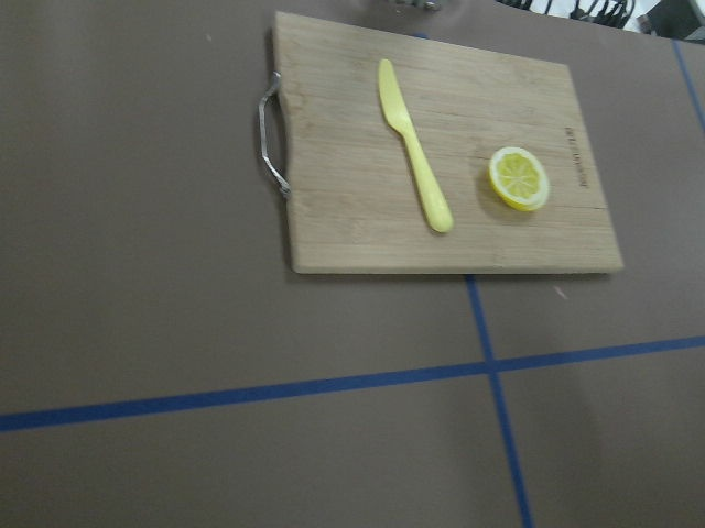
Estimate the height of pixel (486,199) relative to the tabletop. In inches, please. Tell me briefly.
Its height is 0.6 in.

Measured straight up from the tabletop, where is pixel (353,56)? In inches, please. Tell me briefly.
It's 0.6 in up.

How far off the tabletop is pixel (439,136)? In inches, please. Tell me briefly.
It's 0.6 in up.

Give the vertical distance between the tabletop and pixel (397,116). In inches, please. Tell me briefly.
It's 0.8 in up.

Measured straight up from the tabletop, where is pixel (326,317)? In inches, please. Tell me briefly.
It's 0.0 in up.

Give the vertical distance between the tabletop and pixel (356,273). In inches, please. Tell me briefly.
Its height is 0.0 in.

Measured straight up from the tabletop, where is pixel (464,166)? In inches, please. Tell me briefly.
Its height is 0.6 in.

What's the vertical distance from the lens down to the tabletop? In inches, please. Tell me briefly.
It's 15.0 in up.

